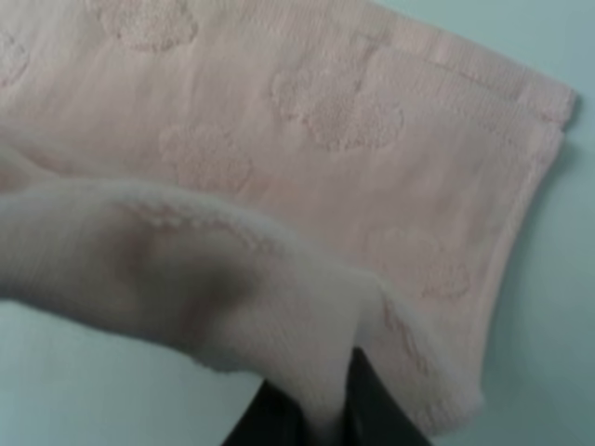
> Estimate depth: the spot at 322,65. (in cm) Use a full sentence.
Measured from the camera, the spot at 322,65 is 22.3 centimeters away.
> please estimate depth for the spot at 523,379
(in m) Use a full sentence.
The camera is separated from the spot at 523,379 by 0.203 meters.
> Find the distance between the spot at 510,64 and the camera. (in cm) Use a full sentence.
Looking through the camera, the spot at 510,64 is about 22.2 centimeters away.
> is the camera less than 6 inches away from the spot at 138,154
No
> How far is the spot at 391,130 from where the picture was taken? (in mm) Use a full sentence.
The depth of the spot at 391,130 is 219 millimeters.
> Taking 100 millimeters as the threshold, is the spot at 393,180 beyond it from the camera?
Yes
